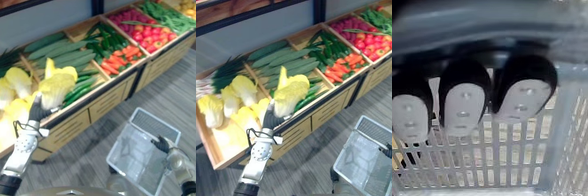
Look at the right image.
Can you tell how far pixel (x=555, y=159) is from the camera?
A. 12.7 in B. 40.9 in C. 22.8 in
A
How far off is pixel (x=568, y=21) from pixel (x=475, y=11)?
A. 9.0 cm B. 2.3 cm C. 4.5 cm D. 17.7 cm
B
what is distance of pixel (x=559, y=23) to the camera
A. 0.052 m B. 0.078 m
B
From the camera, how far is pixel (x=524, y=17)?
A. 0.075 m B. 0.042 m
A
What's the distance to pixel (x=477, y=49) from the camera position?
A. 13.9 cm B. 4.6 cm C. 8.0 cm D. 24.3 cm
C
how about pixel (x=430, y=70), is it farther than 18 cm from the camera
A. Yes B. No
B
